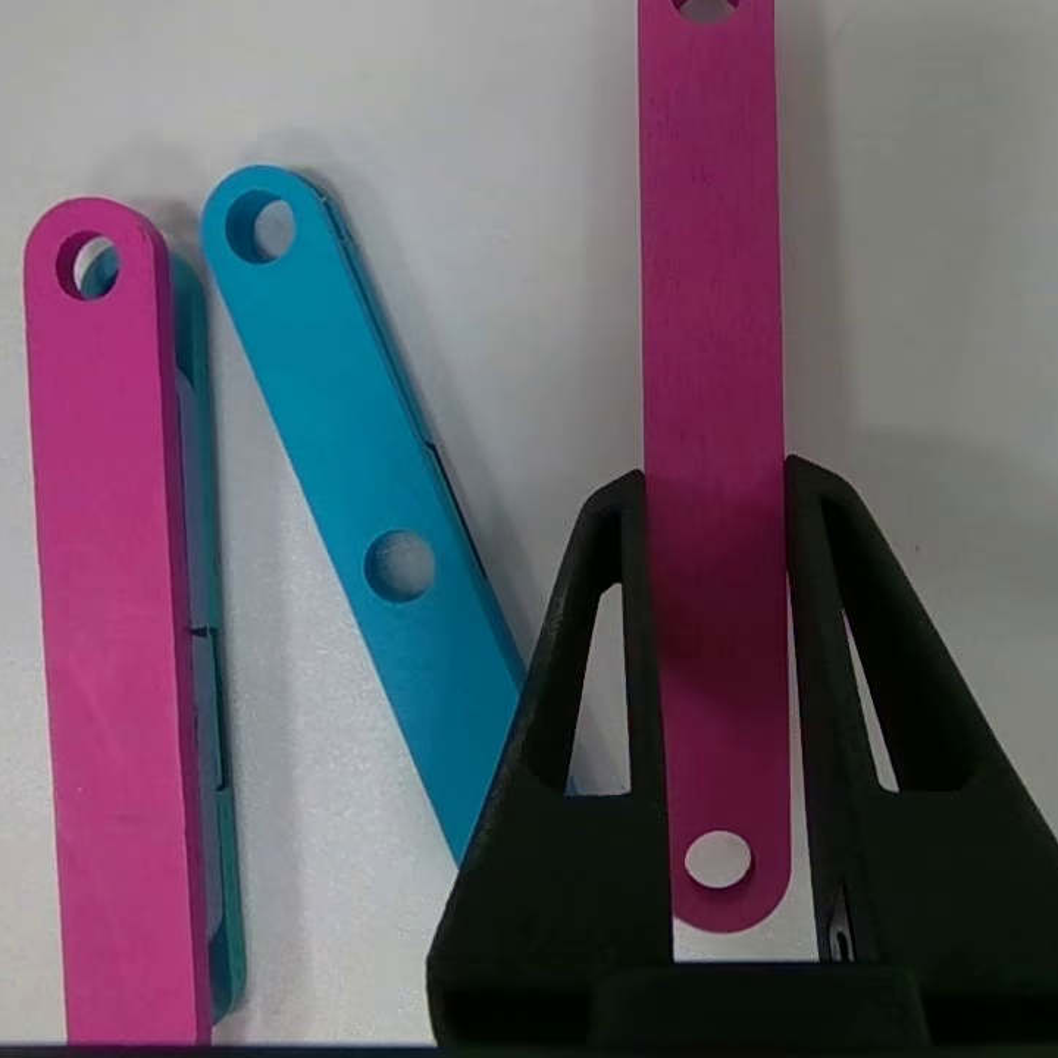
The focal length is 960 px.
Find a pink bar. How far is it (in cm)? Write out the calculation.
Position in the image: (100, 343)
Endpoints: (44, 626), (187, 618)
Span in the image = sqrt((187 - 44)**2 + (626 - 618)**2) = 143 px
Real span ~ 2.1 cm
Distance from the camera = focal length * real span / span in the image = 960 * 2.1 / 143 = 14.1 cm
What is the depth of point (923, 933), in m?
0.07
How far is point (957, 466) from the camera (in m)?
0.13
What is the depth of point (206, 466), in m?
0.14
